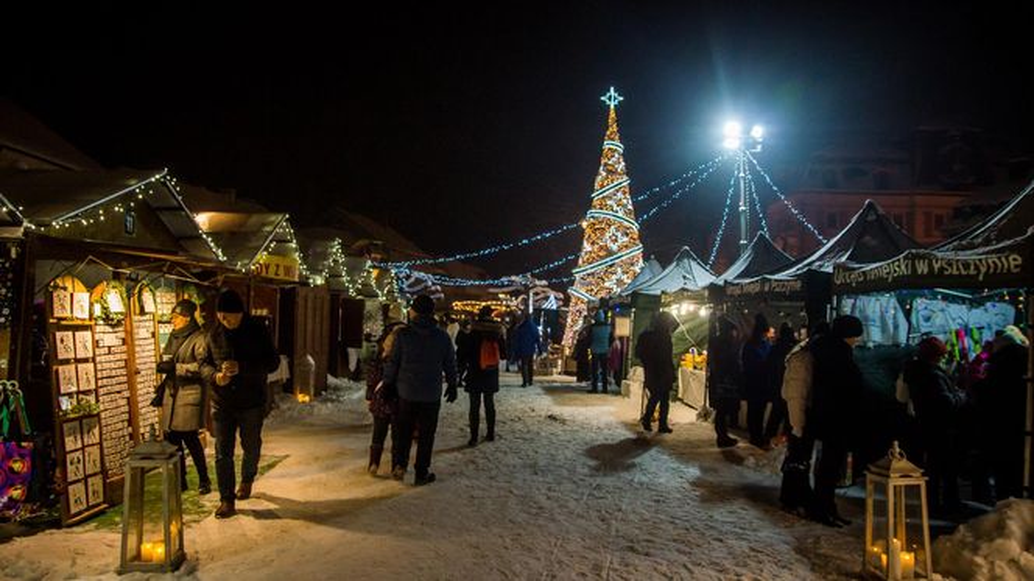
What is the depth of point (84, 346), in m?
6.34
